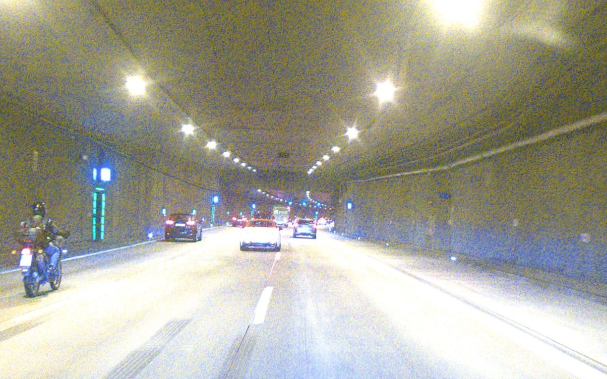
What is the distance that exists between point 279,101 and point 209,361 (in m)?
17.1

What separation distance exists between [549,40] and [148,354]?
12.8 meters

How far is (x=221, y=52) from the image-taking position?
20434 mm

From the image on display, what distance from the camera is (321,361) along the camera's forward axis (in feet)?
29.6

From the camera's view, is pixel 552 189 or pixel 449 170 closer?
pixel 552 189

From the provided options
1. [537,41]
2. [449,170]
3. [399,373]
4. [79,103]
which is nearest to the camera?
[399,373]

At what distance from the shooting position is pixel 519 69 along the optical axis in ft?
67.7

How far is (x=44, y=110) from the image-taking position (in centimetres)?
2868

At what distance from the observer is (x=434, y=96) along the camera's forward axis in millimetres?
23308

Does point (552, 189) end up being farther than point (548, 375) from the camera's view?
Yes

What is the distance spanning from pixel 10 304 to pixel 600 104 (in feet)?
43.1

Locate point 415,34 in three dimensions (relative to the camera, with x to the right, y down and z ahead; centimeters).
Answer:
(252, -334, 1837)

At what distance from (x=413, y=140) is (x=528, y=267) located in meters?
13.5

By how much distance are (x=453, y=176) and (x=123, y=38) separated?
61.6 feet

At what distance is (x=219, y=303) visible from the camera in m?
15.0

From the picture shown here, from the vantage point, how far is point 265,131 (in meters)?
34.8

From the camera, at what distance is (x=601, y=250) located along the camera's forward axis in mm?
18064

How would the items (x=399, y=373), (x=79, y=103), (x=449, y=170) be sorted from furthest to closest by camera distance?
(x=449, y=170), (x=79, y=103), (x=399, y=373)

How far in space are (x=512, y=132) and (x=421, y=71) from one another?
4451 mm

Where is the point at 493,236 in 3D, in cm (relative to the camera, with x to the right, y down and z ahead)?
(656, 155, 2780)

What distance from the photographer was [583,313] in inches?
542

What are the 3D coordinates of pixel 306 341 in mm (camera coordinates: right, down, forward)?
(35, 1865, 10451)
